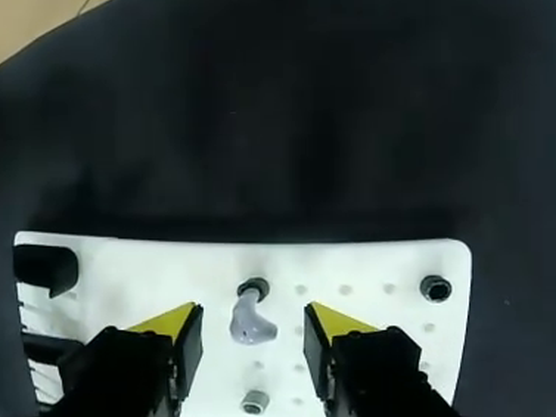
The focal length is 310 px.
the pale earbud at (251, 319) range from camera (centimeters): 11
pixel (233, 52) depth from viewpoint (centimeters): 16
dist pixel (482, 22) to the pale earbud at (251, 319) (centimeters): 19
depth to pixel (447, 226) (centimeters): 13
